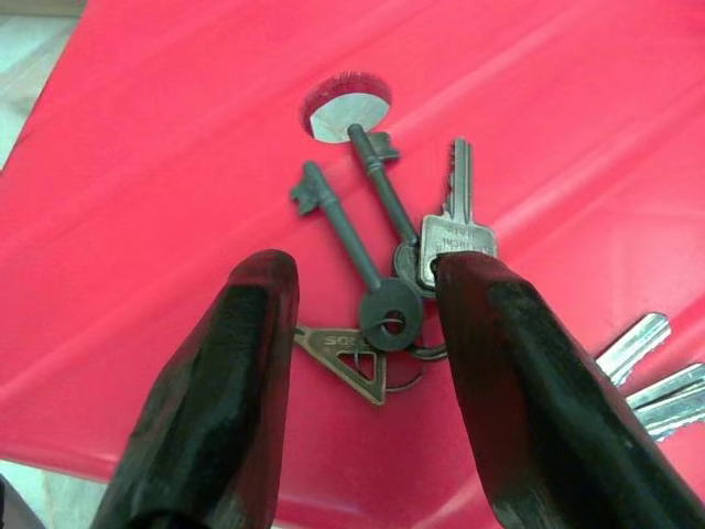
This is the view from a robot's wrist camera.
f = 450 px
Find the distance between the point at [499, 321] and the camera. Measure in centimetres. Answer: 6.7 cm
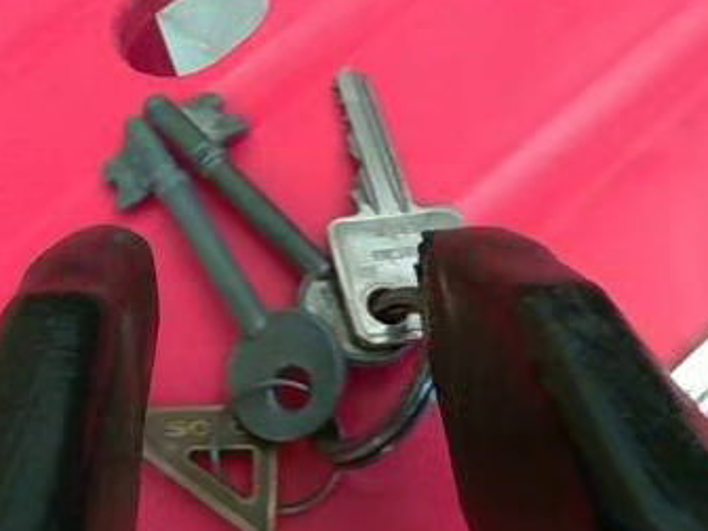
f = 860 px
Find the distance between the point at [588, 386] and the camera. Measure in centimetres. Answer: 6.5 cm
